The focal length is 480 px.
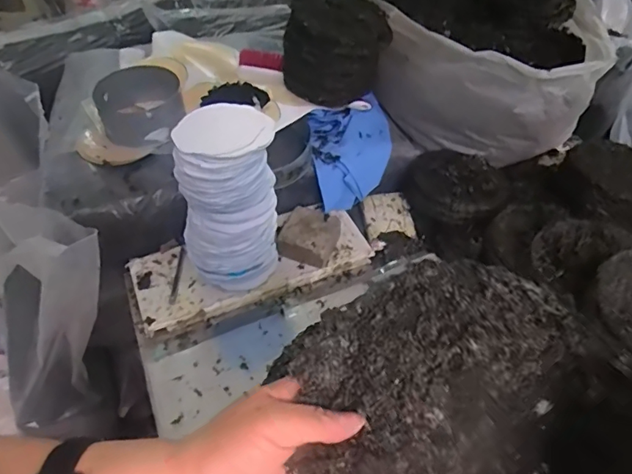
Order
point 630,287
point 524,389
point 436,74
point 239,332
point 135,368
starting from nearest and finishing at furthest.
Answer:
point 524,389
point 630,287
point 239,332
point 436,74
point 135,368

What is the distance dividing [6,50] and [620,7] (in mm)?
2567

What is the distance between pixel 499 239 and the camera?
0.861 metres

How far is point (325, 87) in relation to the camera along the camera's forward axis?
95.5 cm

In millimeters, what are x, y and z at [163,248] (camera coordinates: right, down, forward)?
(-300, 22, 946)

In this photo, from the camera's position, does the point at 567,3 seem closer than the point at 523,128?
No

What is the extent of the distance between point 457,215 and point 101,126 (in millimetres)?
744

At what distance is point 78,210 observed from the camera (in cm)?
91.8

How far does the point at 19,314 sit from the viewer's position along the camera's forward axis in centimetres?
93.1

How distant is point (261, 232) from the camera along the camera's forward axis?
2.578 ft

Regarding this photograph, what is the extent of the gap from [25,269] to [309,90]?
25.02 inches

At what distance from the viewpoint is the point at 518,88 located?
0.953 meters

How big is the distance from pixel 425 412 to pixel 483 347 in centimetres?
5.2

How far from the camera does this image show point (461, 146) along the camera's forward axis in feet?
3.523

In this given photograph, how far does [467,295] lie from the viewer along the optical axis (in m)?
0.288

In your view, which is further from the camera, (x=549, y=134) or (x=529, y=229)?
(x=549, y=134)

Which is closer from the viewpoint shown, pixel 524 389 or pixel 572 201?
pixel 524 389

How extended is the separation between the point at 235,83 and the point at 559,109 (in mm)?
674

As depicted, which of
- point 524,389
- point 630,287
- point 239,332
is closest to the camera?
point 524,389

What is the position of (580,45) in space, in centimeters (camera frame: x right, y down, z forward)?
(64.0, -46.3, 118.2)

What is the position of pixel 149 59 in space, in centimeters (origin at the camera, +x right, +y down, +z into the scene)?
(-39.1, -41.7, 113.5)

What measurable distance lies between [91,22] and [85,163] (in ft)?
2.574

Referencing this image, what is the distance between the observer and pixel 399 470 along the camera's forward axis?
0.288 m
